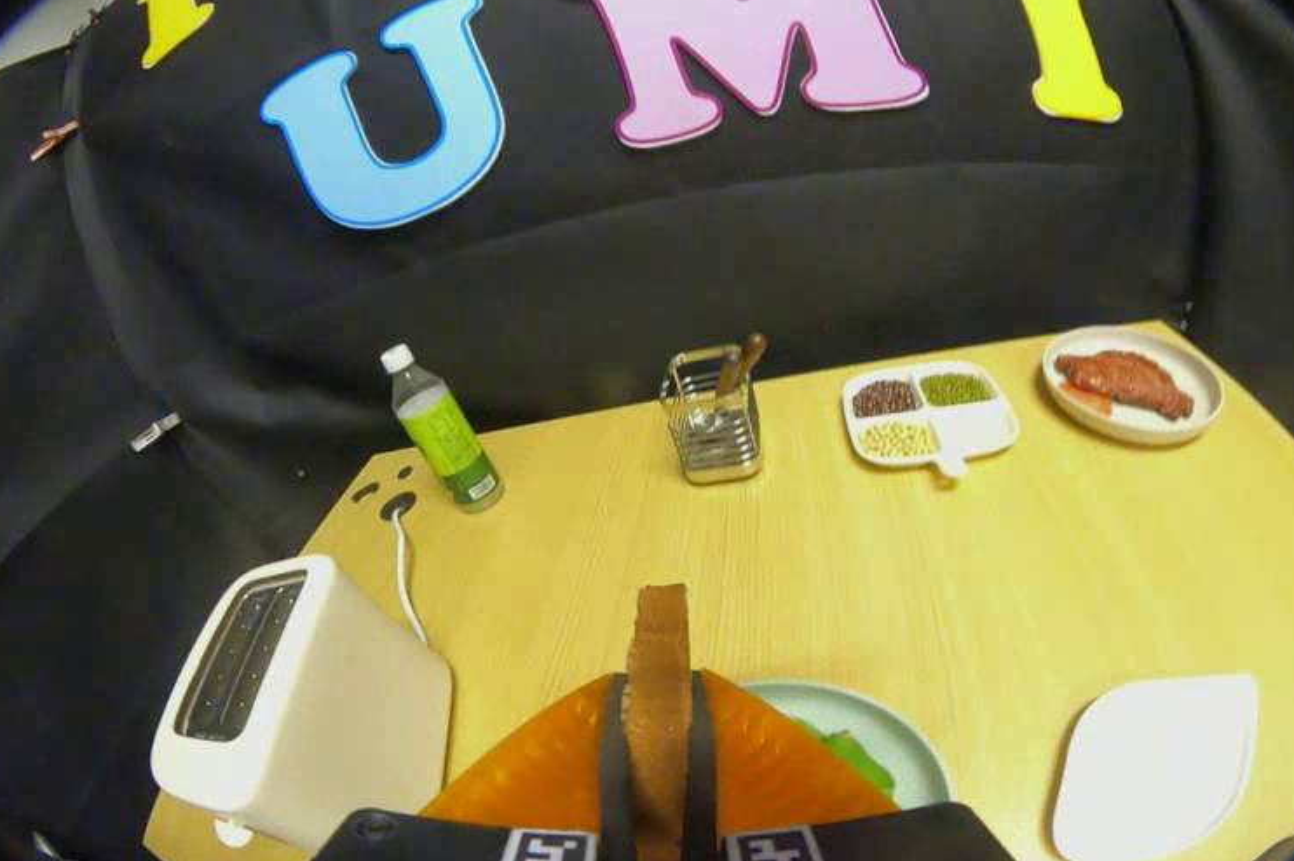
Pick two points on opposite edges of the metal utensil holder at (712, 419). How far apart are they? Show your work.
Physical size: about 8.1 cm
Edge pixels: (668, 427), (756, 405)
Size in the image = sqrt((756 - 668)^2 + (427 - 405)^2) = 91 px
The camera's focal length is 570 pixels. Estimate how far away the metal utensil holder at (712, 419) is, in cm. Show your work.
Distance = focal length * physical size / size in the image = 570 * 8.1 / 91 = 50.7 cm
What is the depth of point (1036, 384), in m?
0.493
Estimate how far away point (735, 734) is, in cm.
10.6
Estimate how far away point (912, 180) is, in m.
0.515
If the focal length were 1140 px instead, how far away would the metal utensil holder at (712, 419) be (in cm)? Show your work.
Distance = focal length * physical size / size in the image = 1140 * 8.1 / 91 = 101.5 cm
